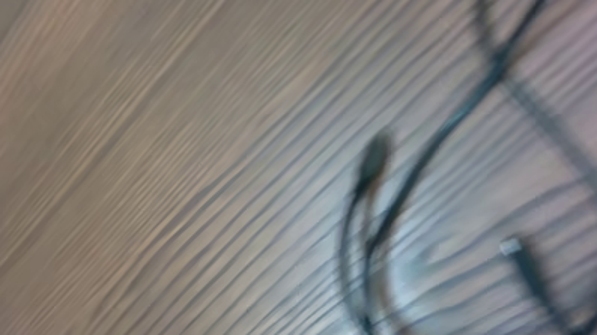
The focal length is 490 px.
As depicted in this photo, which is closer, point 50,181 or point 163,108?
point 163,108

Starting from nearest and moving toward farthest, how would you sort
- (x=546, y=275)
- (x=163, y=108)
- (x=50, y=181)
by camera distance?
(x=546, y=275)
(x=163, y=108)
(x=50, y=181)

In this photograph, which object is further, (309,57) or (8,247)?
(8,247)

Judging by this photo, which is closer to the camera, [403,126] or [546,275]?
[546,275]

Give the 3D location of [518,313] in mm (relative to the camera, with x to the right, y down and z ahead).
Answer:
(103, 69, 239)

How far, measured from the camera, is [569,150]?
0.786ft

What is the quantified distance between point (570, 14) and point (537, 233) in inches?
4.09

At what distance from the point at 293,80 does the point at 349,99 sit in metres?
0.038

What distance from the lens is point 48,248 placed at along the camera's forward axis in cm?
36.5

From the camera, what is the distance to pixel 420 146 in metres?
0.265

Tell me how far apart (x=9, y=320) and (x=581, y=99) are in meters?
0.422

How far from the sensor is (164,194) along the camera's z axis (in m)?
0.326

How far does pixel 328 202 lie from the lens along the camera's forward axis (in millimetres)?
281

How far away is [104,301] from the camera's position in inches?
13.28

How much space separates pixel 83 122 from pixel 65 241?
0.093 meters

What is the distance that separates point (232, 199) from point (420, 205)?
11.3cm

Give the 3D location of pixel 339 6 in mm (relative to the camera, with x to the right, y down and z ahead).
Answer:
(23, -93, 291)

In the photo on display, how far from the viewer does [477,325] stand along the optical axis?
24.5 centimetres

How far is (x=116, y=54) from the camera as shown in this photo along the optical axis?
0.356 metres

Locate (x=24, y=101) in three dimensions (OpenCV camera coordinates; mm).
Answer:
(-232, -57, 393)

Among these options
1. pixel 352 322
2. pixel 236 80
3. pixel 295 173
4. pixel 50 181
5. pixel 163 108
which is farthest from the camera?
pixel 50 181

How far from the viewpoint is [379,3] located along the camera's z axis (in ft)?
0.925

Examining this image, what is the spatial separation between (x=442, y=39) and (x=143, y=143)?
0.667ft
